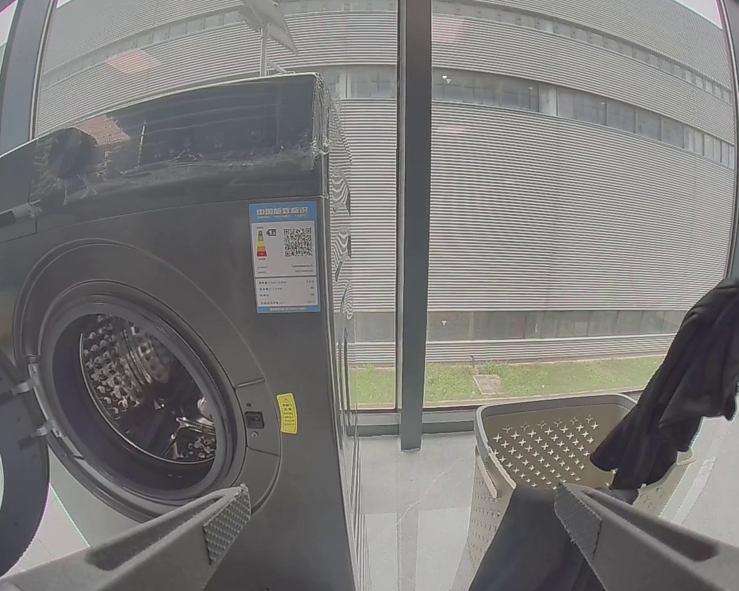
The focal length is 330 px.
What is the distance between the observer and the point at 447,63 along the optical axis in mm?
850

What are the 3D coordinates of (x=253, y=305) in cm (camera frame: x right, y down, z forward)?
(-12.1, 1.0, 33.4)

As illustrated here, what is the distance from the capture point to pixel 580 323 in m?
1.042

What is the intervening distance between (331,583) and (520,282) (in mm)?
972

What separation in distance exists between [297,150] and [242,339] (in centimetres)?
20.1

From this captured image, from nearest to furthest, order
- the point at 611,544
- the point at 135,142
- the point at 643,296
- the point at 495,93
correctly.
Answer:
the point at 611,544 → the point at 135,142 → the point at 495,93 → the point at 643,296

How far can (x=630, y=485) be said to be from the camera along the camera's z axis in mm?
362

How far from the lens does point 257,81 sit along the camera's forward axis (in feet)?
0.944

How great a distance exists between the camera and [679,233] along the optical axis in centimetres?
95.6

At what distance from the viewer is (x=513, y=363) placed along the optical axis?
42.31 inches

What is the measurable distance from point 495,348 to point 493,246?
1.152 ft

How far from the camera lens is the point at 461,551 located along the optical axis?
0.592 m

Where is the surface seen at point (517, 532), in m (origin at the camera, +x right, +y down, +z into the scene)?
(0.198, 0.320, 0.348)

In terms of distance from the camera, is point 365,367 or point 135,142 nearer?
point 135,142

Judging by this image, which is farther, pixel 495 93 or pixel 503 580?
pixel 495 93

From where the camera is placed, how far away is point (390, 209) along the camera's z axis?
3.090ft

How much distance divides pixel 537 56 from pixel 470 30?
227 mm

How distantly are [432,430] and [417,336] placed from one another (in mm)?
386

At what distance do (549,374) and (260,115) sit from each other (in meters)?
1.198

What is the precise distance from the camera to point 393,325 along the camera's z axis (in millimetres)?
1017

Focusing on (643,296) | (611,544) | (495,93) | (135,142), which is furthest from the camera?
(643,296)

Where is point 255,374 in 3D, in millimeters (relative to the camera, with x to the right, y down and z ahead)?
(-130, 88, 356)

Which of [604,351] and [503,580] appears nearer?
[503,580]
